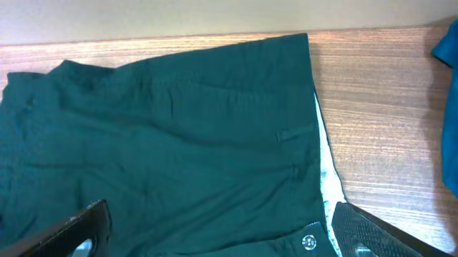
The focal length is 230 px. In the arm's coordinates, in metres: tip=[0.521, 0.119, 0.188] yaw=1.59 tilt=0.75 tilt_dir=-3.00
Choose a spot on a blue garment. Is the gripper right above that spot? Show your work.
Blue garment: pixel (446, 49)
Going straight down, the gripper lands at: (245, 205)
Offset right in the image ≈ 0.251 m
Offset up in the image ≈ 0.184 m
Image right, in the arm's axes = (cos(yaw), sin(yaw)) = (cos(1.59), sin(1.59)) = (-0.019, 1.000)
Image up, in the arm's axes = (-sin(yaw), cos(yaw)) = (-1.000, -0.019)
Move = offset right * image right + offset up * image up = 0.251 * (-0.019, 1.000) + 0.184 * (-1.000, -0.019) = (-0.189, 0.248) m
Goal = tip + move = (0.521, 0.119) + (-0.189, 0.248) = (0.332, 0.367) m
Distance to move = sqrt((-0.189)^2 + 0.248^2) = 0.312 m
Lined up (within 0.02 m)? 0.312 >= 0.02, so no
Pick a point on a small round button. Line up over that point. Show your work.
Small round button: pixel (309, 241)
Going straight down, the gripper lands at: (245, 205)
Offset right in the image ≈ 0.069 m
Offset up in the image ≈ -0.037 m
Image right, in the arm's axes = (cos(yaw), sin(yaw)) = (cos(1.59), sin(1.59)) = (-0.019, 1.000)
Image up, in the arm's axes = (-sin(yaw), cos(yaw)) = (-1.000, -0.019)
Move = offset right * image right + offset up * image up = 0.069 * (-0.019, 1.000) + (-0.037) * (-1.000, -0.019) = (0.036, 0.070) m
Goal = tip + move = (0.521, 0.119) + (0.036, 0.070) = (0.557, 0.189) m
Distance to move = sqrt(0.036^2 + 0.070^2) = 0.079 m
Lined up already (within 0.02 m)? 0.079 >= 0.02, so no
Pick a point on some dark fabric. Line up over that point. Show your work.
Dark fabric: pixel (174, 135)
Going straight down, the gripper lands at: (245, 205)
Offset right in the image ≈ -0.096 m
Offset up in the image ≈ 0.092 m
Image right, in the arm's axes = (cos(yaw), sin(yaw)) = (cos(1.59), sin(1.59)) = (-0.019, 1.000)
Image up, in the arm's axes = (-sin(yaw), cos(yaw)) = (-1.000, -0.019)
Move = offset right * image right + offset up * image up = -0.096 * (-0.019, 1.000) + 0.092 * (-1.000, -0.019) = (-0.090, -0.098) m
Goal = tip + move = (0.521, 0.119) + (-0.090, -0.098) = (0.431, 0.021) m
Distance to move = sqrt((-0.090)^2 + (-0.098)^2) = 0.133 m
Lined up already (within 0.02 m)? 0.133 >= 0.02, so no
